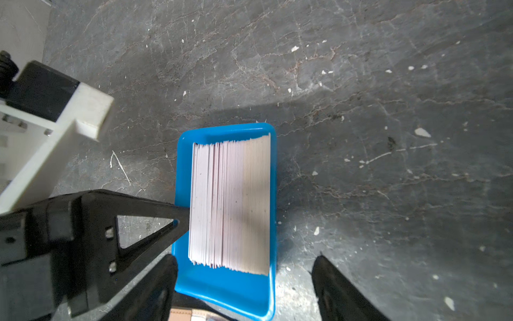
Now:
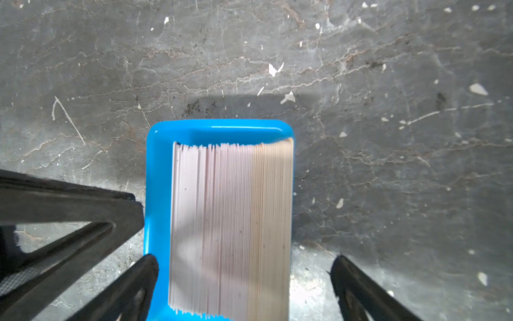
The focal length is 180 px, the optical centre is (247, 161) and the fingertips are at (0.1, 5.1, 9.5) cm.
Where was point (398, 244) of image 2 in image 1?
[369, 268]
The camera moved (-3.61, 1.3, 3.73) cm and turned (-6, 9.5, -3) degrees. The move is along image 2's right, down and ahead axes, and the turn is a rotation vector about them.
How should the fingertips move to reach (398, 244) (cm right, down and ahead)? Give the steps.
Match in image 1: (369, 268)
Lens distortion: small
Corrected for the turn = (369, 268) rotated by (6, -9.5, 3) degrees = (320, 241)
Parallax in x = 320 − 398 = -78 px
Pixels from centre = 320 − 247 = 73 px
Depth = (focal length × move right − pixels from centre × move ahead) ÷ parallax = (180 × (-3.61) − 73 × 3.73) ÷ (-78) = (-649.8 − 272.29) ÷ (-78) = -922.09 ÷ (-78) = 11.8 cm
Right of the camera ≈ 10.0 cm
Down from the camera ≈ 5.1 cm
From the fingertips = (right, down, depth) − fingertips = (10.0, 5.1, 11.8) − (0.1, 5.1, 9.5) = (9.9, 0.0, 2.3) cm
Is that point where the fingertips would close? no
